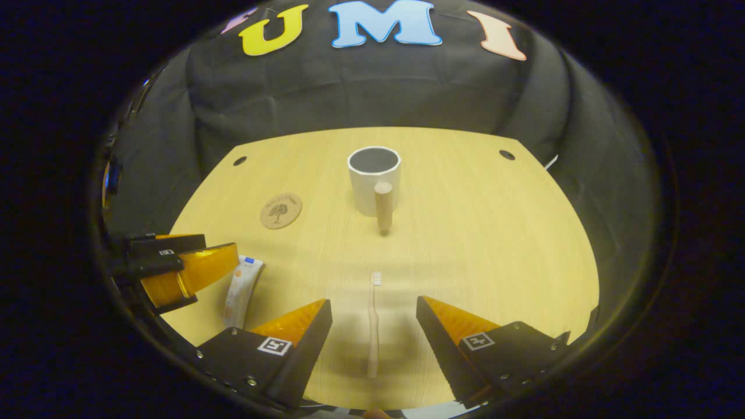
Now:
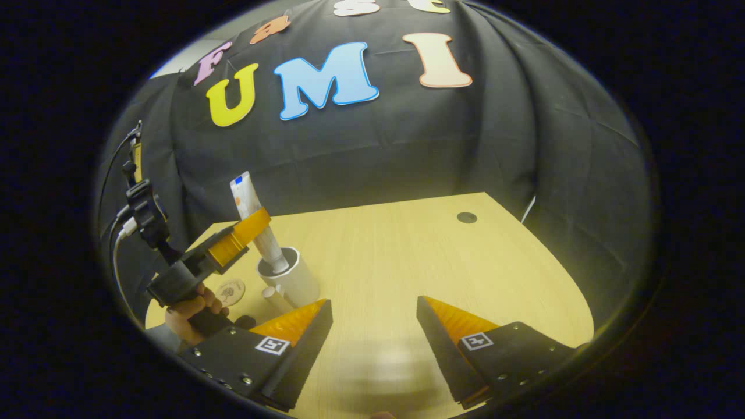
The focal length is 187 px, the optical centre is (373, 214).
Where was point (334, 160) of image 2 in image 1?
[389, 86]
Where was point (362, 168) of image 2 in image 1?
[416, 97]
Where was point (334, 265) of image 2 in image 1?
[403, 176]
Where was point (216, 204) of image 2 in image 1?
[239, 126]
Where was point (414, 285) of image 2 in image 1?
[479, 199]
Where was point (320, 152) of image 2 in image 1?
[375, 77]
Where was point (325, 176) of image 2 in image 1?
[376, 98]
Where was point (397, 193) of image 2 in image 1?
[444, 125]
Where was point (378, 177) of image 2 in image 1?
[429, 107]
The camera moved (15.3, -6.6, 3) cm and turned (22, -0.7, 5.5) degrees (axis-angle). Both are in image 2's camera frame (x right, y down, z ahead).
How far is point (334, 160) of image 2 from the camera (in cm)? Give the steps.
Match in image 1: (389, 86)
Lens distortion: too large to triangulate
Estimated depth ≈ 60.5 cm
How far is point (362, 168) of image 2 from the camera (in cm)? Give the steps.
Match in image 1: (416, 97)
Lens distortion: too large to triangulate
Estimated depth ≈ 60.8 cm
